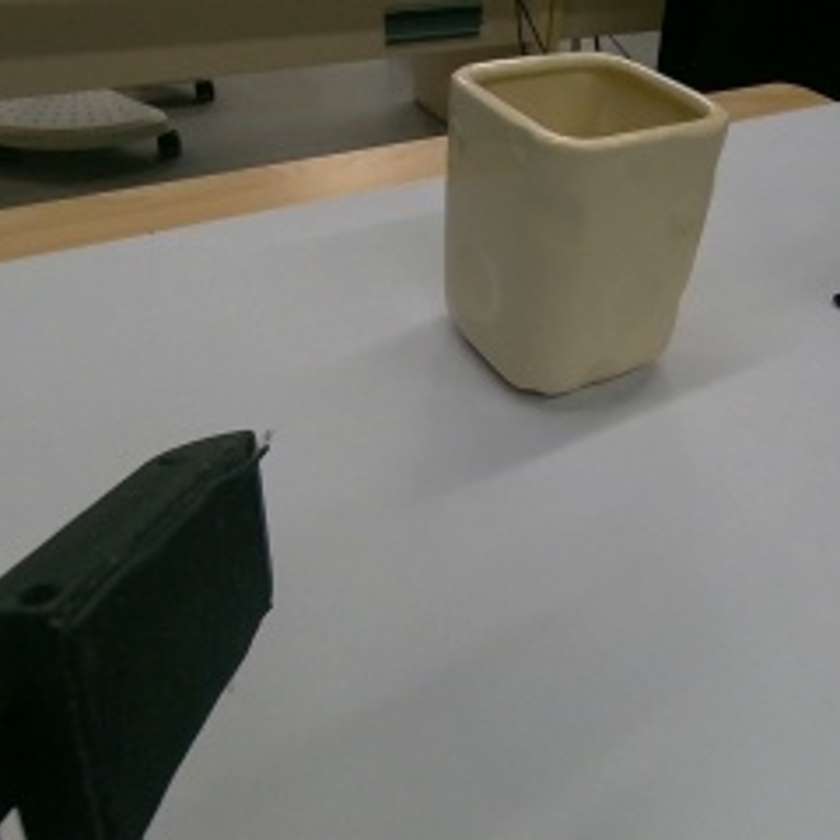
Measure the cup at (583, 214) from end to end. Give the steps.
Real size ≈ 13.1 cm
Opposite edges: (576, 388), (590, 55)
Size in pixels = √((590 - 576)² + (388 - 55)²) = 333 px
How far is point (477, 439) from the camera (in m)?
0.285
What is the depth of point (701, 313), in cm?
36.4
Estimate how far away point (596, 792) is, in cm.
19.2
